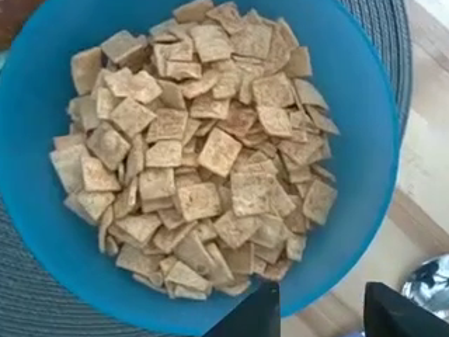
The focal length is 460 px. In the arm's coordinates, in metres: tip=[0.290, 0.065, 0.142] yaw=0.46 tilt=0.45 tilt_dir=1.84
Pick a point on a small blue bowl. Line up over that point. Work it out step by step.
Small blue bowl: at (194, 134)
Spot straight below the gripper: (294, 291)
Gap right in the image ≈ -0.049 m
Gap up in the image ≈ 0.078 m
Image right, in the arm's axes = (cos(yaw), sin(yaw)) = (cos(0.46), sin(0.46)) = (0.896, 0.444)
Image up, in the arm's axes = (-sin(yaw), cos(yaw)) = (-0.444, 0.896)
Move = gap right × image right + gap up × image up = -0.049 × (0.896, 0.444) + 0.078 × (-0.444, 0.896) = (-0.079, 0.048) m
Goal = tip + move = (0.290, 0.065) + (-0.079, 0.048) = (0.211, 0.113) m
Length of the move = √((-0.079)² + 0.048²) = 0.092 m
Lined up already (within 0.02 m)? 0.092 ≥ 0.02, so no
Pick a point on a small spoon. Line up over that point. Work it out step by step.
Small spoon: at (444, 282)
Spot straight below the gripper: (294, 291)
Gap right in the image ≈ 0.092 m
Gap up in the image ≈ 0.003 m
Image right, in the arm's axes = (cos(yaw), sin(yaw)) = (cos(0.46), sin(0.46)) = (0.896, 0.444)
Image up, in the arm's axes = (-sin(yaw), cos(yaw)) = (-0.444, 0.896)
Move = gap right × image right + gap up × image up = 0.092 × (0.896, 0.444) + 0.003 × (-0.444, 0.896) = (0.081, 0.044) m
Goal = tip + move = (0.290, 0.065) + (0.081, 0.044) = (0.371, 0.109) m
Length of the move = √(0.081² + 0.044²) = 0.092 m
Lined up already (within 0.02 m)? 0.092 ≥ 0.02, so no
